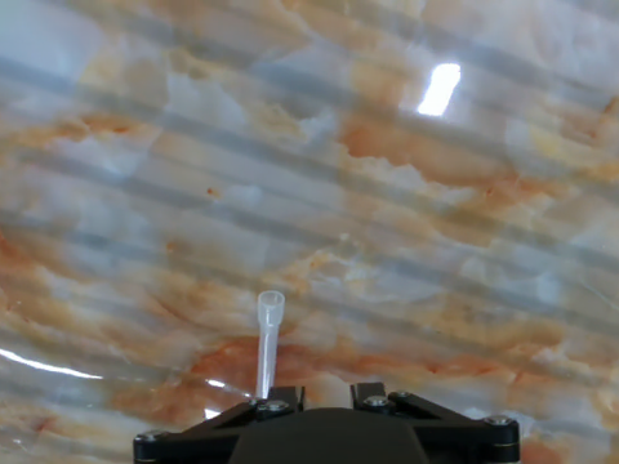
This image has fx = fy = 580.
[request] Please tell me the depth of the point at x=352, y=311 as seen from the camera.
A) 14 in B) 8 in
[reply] A
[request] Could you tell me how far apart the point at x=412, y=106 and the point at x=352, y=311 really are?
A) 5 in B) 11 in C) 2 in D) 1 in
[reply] A
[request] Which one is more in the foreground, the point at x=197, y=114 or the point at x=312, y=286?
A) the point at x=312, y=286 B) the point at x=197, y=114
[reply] B
